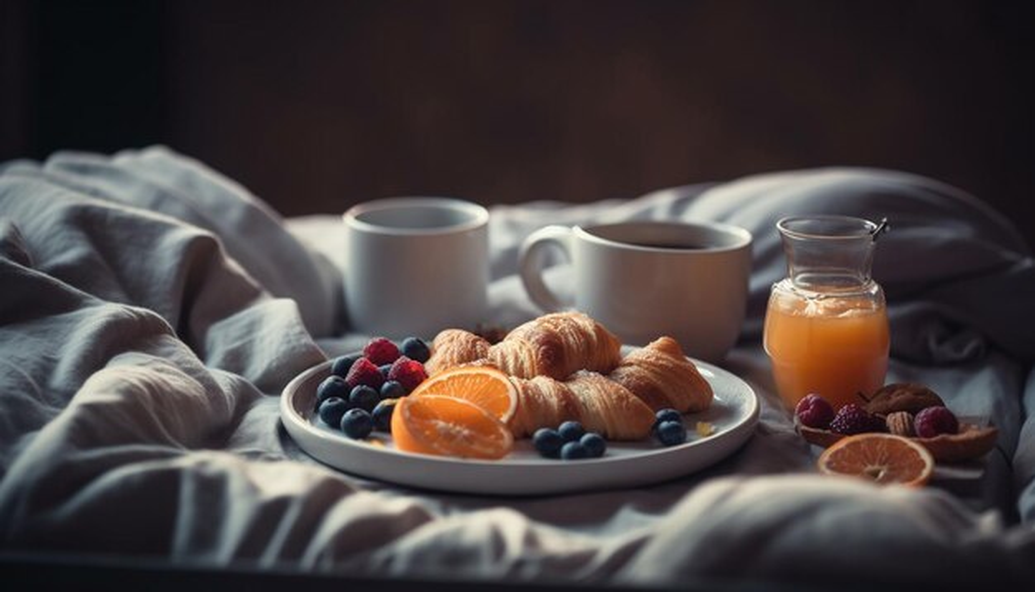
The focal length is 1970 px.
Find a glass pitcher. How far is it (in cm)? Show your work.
Position in the image: (827, 311)
Edges: (827, 399), (829, 215)
Span in the image = √((829 - 827)² + (399 - 215)²) = 184 px
Actual span ≈ 10.8 cm
Distance = focal length × actual span / span in the image = 1970 × 10.8 / 184 = 115.6 cm
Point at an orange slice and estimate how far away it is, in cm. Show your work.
Position in the image: (448, 429)
Edges: (392, 417), (513, 440)
Span in the image = √((513 - 392)² + (440 - 417)²) = 123 px
Actual span ≈ 6.5 cm
Distance = focal length × actual span / span in the image = 1970 × 6.5 / 123 = 104.1 cm
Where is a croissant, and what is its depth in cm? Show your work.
Position in the image: (534, 348)
Edges: (432, 353), (620, 344)
Span in the image = √((620 - 432)² + (353 - 344)²) = 188 px
Actual span ≈ 10.9 cm
Distance = focal length × actual span / span in the image = 1970 × 10.9 / 188 = 114.2 cm
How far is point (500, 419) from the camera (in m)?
1.062
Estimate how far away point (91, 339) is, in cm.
110.5
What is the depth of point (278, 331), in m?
1.211
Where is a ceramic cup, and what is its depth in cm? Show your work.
Position in the image: (650, 280)
Edges: (519, 258), (746, 295)
Span in the image = √((746 - 519)² + (295 - 258)²) = 230 px
Actual span ≈ 14.6 cm
Distance = focal length × actual span / span in the image = 1970 × 14.6 / 230 = 125.1 cm
